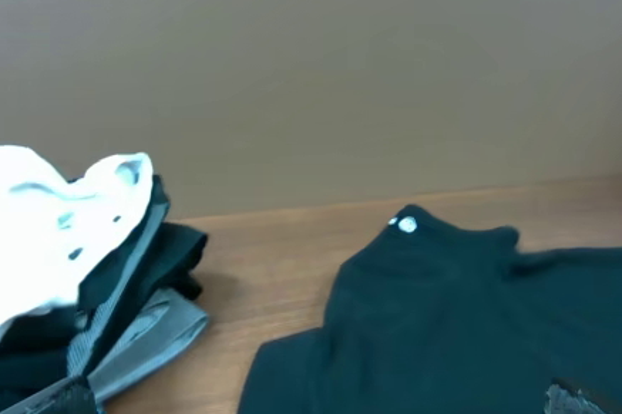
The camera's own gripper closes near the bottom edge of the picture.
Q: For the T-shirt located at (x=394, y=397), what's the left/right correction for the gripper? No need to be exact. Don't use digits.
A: Right five centimetres.
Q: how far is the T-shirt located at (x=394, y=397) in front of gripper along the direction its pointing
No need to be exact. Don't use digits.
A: Seventeen centimetres.
